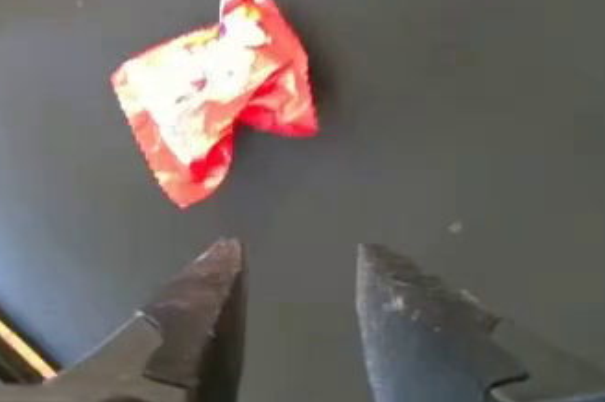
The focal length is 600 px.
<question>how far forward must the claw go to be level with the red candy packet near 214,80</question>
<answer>0.118 meters.</answer>
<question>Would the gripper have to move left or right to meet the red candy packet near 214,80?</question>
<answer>Left.</answer>
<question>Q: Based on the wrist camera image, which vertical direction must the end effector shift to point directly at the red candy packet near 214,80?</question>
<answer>Up.</answer>
